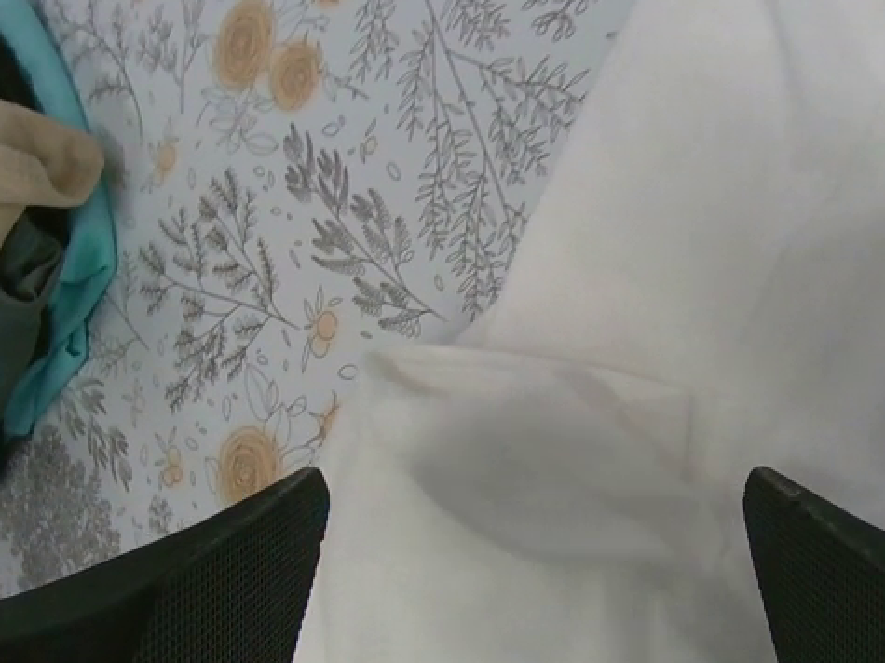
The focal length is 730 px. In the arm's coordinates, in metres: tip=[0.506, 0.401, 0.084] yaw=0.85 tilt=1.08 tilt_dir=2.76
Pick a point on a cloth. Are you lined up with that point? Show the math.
Cloth: at (90, 259)
Where the gripper would land, going straight down: (651, 481)
Gap right in the picture ≈ -0.275 m
Gap up in the picture ≈ 0.101 m
Picture right, in the arm's axes = (cos(yaw), sin(yaw)) = (cos(0.85), sin(0.85)) = (0.660, 0.751)
Picture up, in the arm's axes = (-sin(yaw), cos(yaw)) = (-0.751, 0.660)
Move = gap right · picture right + gap up · picture up = -0.275 · (0.660, 0.751) + 0.101 · (-0.751, 0.660) = (-0.257, -0.140) m
Goal = tip + move = (0.506, 0.401) + (-0.257, -0.140) = (0.249, 0.261) m
Length of the move = √((-0.257)² + (-0.140)²) = 0.293 m
Lined up (within 0.02 m)? 0.293 ≥ 0.02, so no
